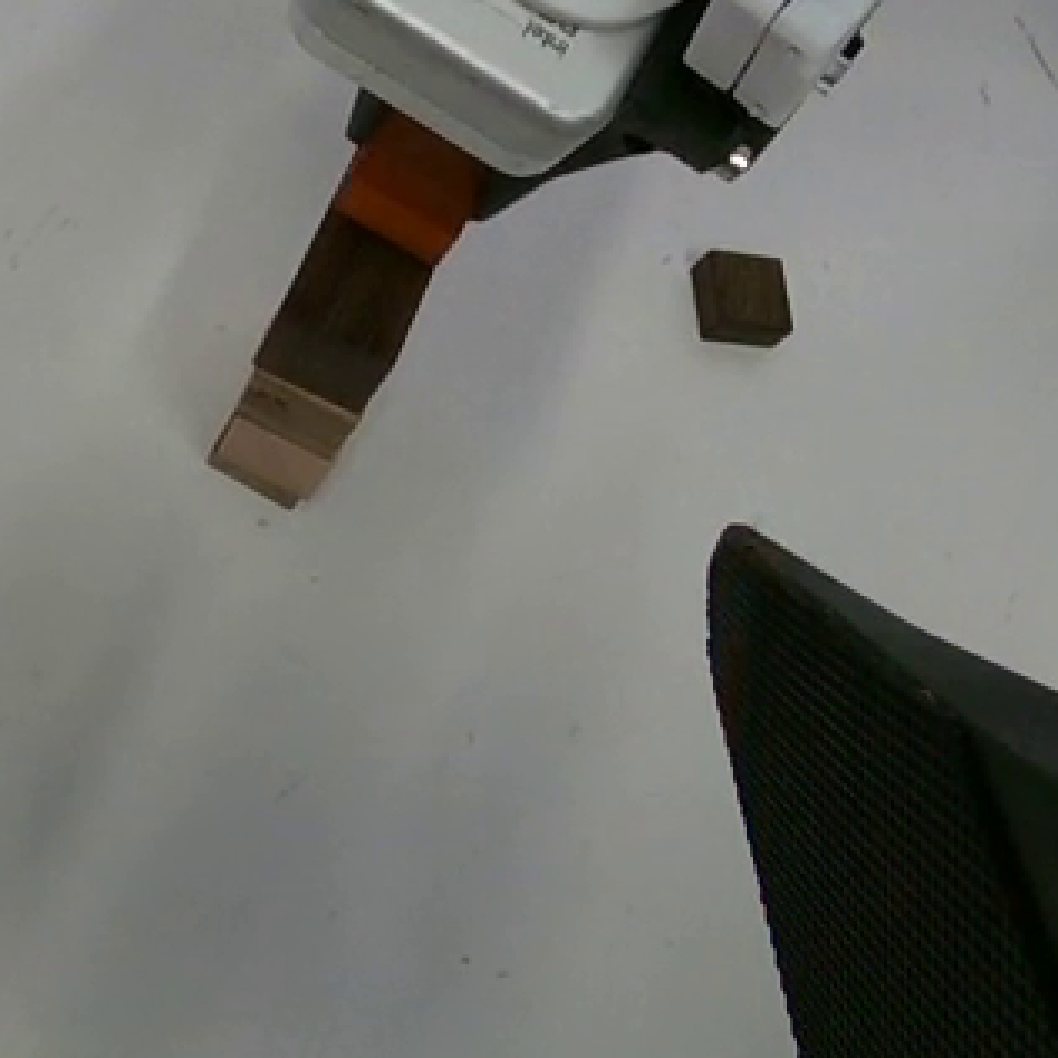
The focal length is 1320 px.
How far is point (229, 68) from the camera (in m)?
0.454
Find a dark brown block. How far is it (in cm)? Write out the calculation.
Position in the image: (738, 289)
Endpoints: (694, 299), (788, 299)
Apparent size = 788 − 694 = 94 px
True size ≈ 3.4 cm
Distance = focal length × true size ÷ apparent size = 1320 × 3.4 ÷ 94 = 47.7 cm
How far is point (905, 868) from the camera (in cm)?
9.2
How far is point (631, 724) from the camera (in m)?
0.401
